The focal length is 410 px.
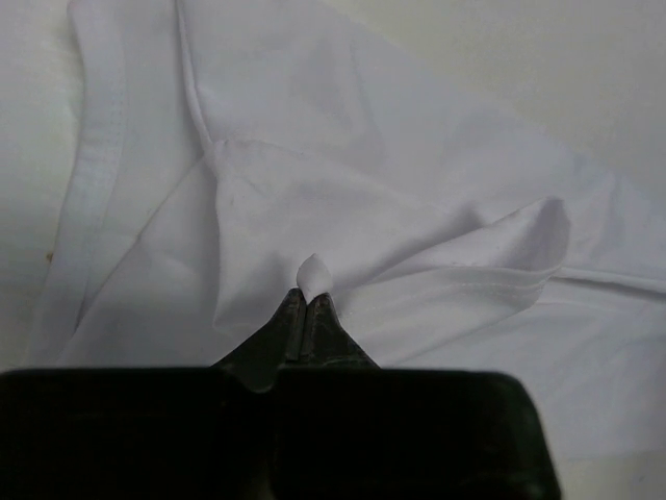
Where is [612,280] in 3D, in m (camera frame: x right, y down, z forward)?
(0.210, 0.020, 0.296)

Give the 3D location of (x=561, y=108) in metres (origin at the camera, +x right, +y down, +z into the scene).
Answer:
(0.149, -0.091, 0.255)

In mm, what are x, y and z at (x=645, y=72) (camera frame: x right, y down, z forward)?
(226, -128, 285)

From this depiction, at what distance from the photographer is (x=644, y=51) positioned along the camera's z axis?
28.0 centimetres

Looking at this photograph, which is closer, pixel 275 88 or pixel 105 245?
pixel 105 245

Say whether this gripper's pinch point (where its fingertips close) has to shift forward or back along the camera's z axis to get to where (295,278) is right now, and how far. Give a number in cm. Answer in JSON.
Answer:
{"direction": "forward", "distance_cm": 4.6}

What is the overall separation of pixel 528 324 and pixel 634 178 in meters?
0.142

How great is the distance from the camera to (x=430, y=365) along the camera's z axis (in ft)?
0.812

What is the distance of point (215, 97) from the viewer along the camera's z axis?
0.169m

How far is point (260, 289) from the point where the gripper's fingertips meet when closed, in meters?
0.046

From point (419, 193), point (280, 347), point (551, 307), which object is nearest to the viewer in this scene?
point (280, 347)

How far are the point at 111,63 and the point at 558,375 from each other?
335 millimetres

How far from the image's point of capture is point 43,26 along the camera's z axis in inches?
5.49

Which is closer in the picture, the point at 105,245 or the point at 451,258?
the point at 105,245

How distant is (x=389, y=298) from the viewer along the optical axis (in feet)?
0.674

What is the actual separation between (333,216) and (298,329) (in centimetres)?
10.6

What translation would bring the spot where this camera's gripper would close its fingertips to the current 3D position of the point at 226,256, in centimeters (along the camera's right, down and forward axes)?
(-3.8, -1.6, 3.1)

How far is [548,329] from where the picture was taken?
28.5 cm

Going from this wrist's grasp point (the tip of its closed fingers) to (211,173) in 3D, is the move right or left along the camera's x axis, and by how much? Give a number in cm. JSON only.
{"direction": "left", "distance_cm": 4.3}

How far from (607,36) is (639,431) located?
0.337m

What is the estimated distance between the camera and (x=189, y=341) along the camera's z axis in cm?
18.2

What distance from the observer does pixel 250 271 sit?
185 mm

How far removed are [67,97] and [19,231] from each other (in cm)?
5.2

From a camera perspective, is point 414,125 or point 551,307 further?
point 551,307

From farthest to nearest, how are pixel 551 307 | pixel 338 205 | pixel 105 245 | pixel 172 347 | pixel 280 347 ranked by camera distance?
pixel 551 307, pixel 338 205, pixel 172 347, pixel 105 245, pixel 280 347

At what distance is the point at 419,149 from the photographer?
21.8 cm

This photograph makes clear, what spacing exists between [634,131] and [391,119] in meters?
0.207
